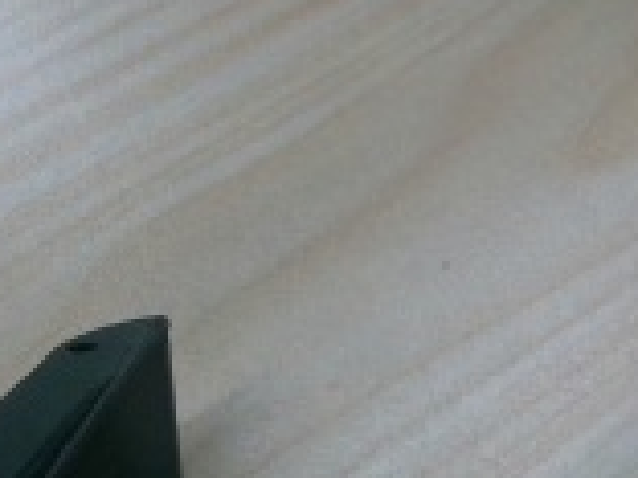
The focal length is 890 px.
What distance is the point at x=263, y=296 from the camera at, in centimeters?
Close to 11.9 centimeters.
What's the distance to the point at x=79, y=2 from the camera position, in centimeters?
The depth is 15.5 centimeters.
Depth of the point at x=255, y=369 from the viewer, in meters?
0.113 meters from the camera.
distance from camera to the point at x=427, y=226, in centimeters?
12.4 centimeters.
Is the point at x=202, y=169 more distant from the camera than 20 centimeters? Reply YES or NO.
NO
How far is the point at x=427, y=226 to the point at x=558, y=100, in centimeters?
Around 3.2 centimeters.
